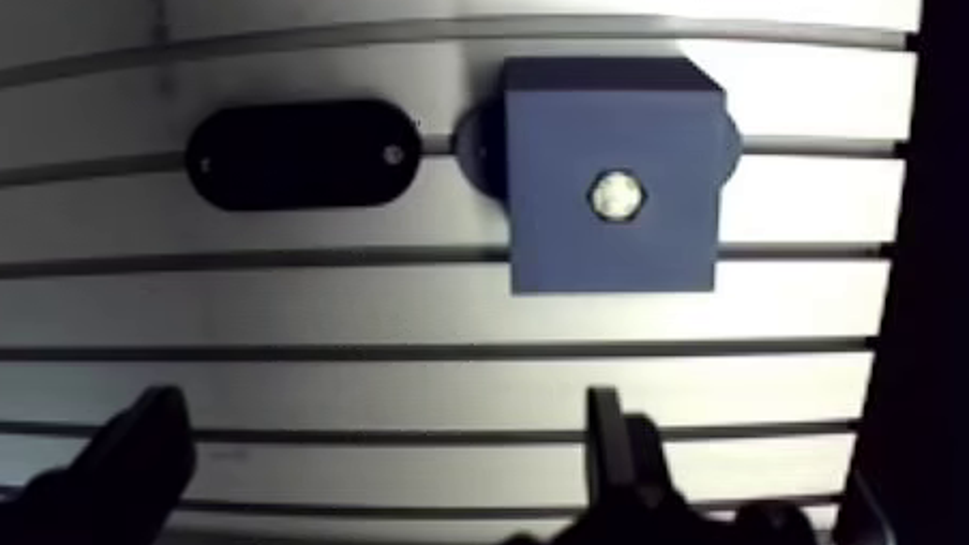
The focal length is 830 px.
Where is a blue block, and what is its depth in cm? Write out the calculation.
Position in the image: (605, 114)
Endpoints: (508, 176), (731, 173)
Span in the image = √((731 − 508)² + (176 − 173)²) = 223 px
Physical span ≈ 7.6 cm
Distance = focal length × physical span / span in the image = 830 × 7.6 / 223 = 28.3 cm
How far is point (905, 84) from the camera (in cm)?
32.7
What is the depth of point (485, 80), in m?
0.329
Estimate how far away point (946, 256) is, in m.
1.417
